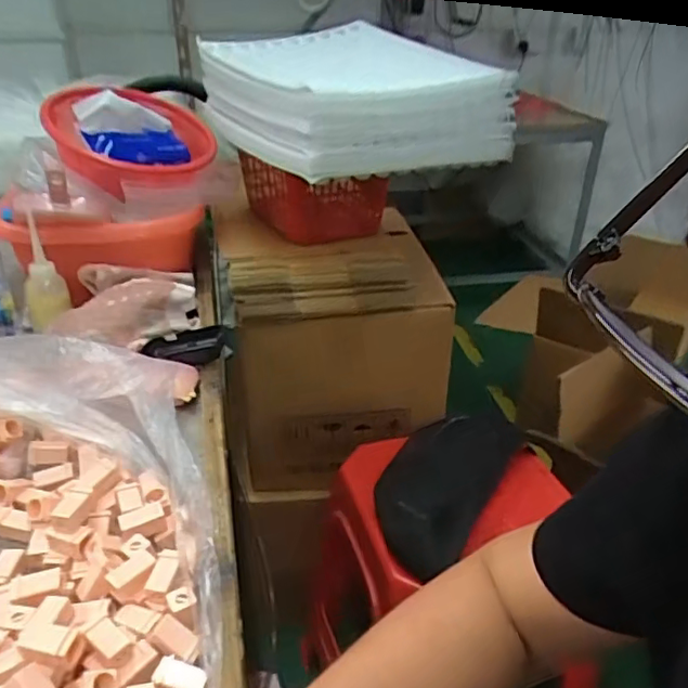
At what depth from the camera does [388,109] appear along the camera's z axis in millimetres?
760

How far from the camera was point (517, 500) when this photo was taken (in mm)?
798

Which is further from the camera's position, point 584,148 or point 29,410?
point 584,148

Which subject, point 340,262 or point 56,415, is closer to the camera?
point 56,415

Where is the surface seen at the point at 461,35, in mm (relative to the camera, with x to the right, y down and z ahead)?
(358, -946, 1959)

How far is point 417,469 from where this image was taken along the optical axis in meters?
0.819

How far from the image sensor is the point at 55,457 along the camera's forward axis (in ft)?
2.034

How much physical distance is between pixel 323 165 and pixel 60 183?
30.7 centimetres

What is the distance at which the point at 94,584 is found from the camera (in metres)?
0.481

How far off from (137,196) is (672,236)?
2295 millimetres

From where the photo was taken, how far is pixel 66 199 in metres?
0.788

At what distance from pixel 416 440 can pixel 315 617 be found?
1.592 ft

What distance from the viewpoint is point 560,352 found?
4.880ft

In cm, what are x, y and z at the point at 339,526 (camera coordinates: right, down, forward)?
(-0.6, 25.8, 90.6)

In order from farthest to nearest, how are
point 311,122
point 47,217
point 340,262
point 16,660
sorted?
point 340,262 → point 47,217 → point 311,122 → point 16,660

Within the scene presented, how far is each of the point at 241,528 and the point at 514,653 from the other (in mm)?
751

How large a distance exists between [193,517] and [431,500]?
36.6cm

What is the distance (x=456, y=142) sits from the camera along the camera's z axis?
81.5cm

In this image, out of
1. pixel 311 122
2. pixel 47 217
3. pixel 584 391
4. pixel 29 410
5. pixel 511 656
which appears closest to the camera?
pixel 511 656

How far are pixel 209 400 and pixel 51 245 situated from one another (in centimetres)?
31.4

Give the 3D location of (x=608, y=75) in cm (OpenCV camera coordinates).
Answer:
(83.4, -84.7, 201.5)

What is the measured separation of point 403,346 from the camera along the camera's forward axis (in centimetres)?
95.3

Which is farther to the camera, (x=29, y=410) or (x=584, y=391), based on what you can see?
(x=584, y=391)
